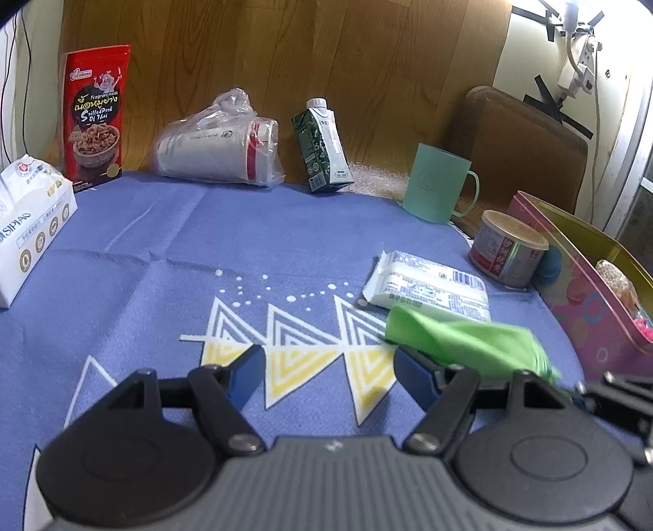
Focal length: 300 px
* **line length the point at (175, 299) to the red snack bag at (97, 114):** 29.0 centimeters
* **measured depth of the red snack bag at (97, 114):** 24.3 centimeters
* **distance from camera to the food can at (508, 253):** 27.4 centimeters
* **deeper of the point at (343, 404) and the green mug at (439, 190):** The green mug at (439, 190)
* **depth at the drink carton at (323, 145):** 36.8 centimeters
